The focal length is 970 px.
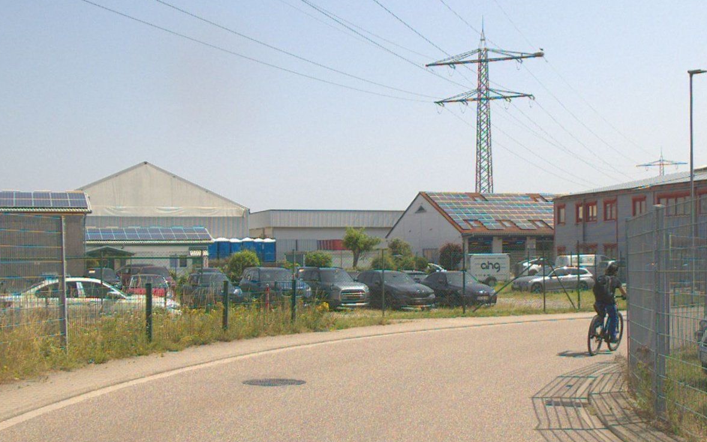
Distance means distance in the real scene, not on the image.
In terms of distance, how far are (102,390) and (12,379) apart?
4.28 ft

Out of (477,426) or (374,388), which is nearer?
(477,426)

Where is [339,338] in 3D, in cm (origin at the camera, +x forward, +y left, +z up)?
(1976, 29, -230)

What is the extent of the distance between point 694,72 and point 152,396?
85.7 ft

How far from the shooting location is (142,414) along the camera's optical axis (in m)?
10.0

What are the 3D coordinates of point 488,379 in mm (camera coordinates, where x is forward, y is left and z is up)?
(13582, -1912, -2134)

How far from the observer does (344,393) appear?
38.9ft

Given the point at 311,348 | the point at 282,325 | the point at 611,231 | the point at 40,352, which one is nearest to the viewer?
the point at 40,352

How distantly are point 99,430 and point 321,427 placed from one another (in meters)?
2.07

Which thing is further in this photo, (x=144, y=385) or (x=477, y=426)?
(x=144, y=385)

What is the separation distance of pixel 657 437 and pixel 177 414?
190 inches

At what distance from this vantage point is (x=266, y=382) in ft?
42.2

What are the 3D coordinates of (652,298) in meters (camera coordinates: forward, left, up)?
(10.39, -3.23, -0.81)

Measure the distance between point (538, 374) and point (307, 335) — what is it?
6.91m

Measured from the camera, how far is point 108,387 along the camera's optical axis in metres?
12.2

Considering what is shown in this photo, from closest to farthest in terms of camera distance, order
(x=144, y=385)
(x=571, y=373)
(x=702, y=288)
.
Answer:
(x=702, y=288)
(x=144, y=385)
(x=571, y=373)

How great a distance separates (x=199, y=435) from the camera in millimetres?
8904

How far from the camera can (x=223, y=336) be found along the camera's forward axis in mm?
18405

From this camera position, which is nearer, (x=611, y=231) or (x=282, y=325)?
(x=282, y=325)

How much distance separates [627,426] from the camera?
9452mm

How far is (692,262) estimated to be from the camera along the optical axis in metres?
8.74

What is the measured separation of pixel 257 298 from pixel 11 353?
965 centimetres

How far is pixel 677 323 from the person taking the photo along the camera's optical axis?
29.8 feet
